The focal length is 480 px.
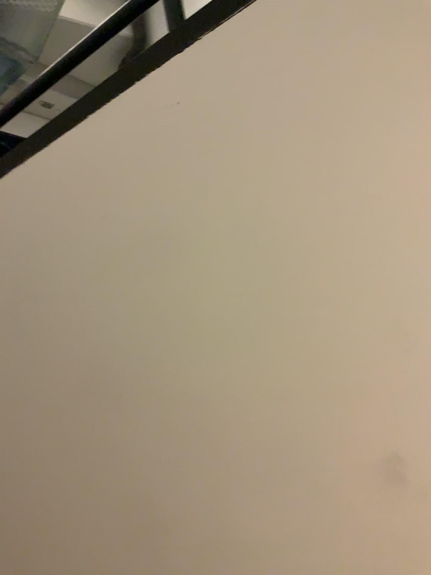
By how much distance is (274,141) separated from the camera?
67cm

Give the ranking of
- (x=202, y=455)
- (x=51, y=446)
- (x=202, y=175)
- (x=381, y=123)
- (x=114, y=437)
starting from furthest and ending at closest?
1. (x=51, y=446)
2. (x=114, y=437)
3. (x=202, y=175)
4. (x=202, y=455)
5. (x=381, y=123)

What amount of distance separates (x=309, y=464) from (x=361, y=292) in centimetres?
22

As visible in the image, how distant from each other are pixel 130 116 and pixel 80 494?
675 millimetres

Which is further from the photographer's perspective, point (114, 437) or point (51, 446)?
point (51, 446)

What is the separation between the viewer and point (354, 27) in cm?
62

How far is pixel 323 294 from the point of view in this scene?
61cm

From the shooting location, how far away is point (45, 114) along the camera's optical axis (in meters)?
1.17

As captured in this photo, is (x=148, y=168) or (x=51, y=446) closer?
(x=148, y=168)

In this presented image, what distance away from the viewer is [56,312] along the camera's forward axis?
0.93m

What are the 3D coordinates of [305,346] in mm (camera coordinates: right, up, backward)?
(117, -83, -617)

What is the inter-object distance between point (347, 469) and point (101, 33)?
92 cm

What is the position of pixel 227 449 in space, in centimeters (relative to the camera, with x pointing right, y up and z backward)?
(2, -24, -67)

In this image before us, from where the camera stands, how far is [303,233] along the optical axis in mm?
634

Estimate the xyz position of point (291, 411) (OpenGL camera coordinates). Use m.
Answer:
(0.10, -0.17, -0.62)

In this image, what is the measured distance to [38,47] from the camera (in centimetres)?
435

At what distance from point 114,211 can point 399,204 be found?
492 mm

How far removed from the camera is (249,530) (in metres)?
0.64

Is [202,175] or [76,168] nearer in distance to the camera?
[202,175]

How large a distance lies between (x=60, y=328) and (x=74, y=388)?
120mm

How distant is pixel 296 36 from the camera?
67 cm

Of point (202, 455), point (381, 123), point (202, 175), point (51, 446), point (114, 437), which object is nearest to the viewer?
point (381, 123)

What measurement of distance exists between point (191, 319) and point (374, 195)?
1.05 ft
